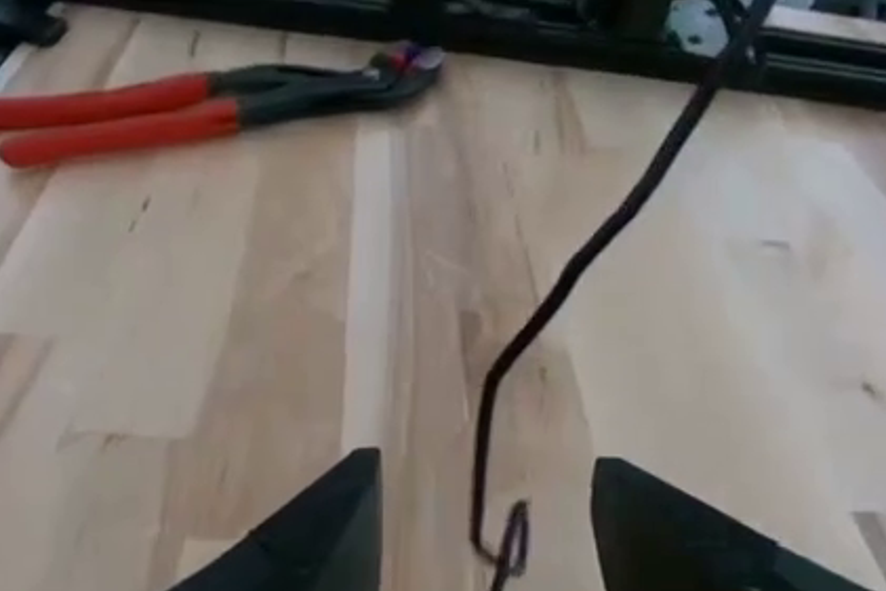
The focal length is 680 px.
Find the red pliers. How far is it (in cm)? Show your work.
Position in the image: (188, 108)
Edges: (41, 128), (436, 77)
Apparent size = sqrt((436 - 41)**2 + (128 - 77)**2) = 398 px
Physical size ~ 20.5 cm
Distance from the camera = focal length * physical size / apparent size = 680 * 20.5 / 398 = 35.0 cm
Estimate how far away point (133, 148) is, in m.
0.31
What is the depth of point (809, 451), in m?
0.25
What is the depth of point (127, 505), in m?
0.20
